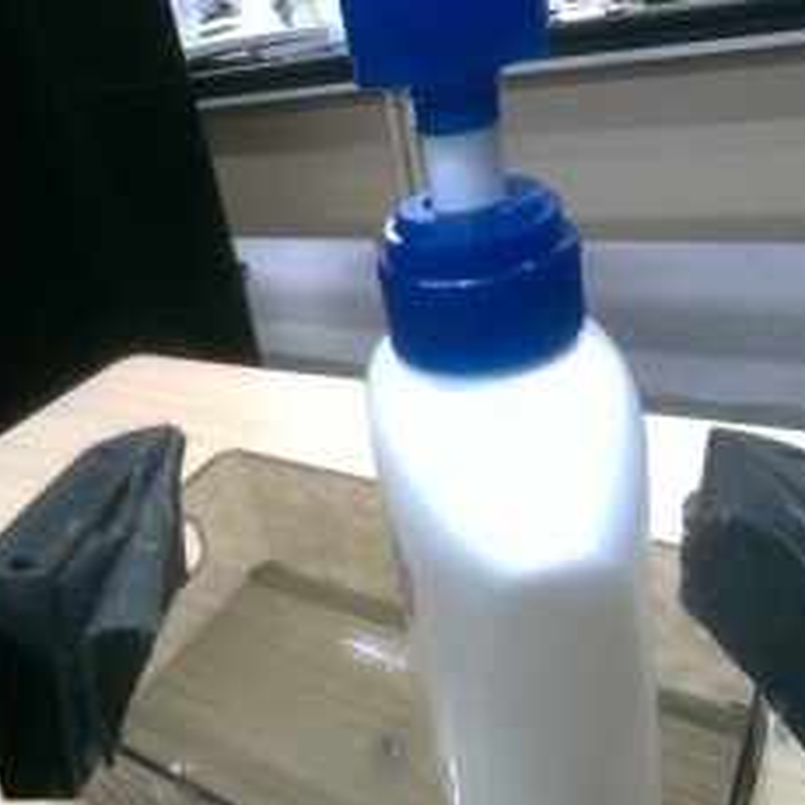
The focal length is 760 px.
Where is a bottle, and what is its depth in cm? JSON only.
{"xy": [505, 404], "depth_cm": 12.6}
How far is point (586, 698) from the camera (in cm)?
12.2
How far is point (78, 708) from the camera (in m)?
0.07
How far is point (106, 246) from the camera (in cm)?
146.9
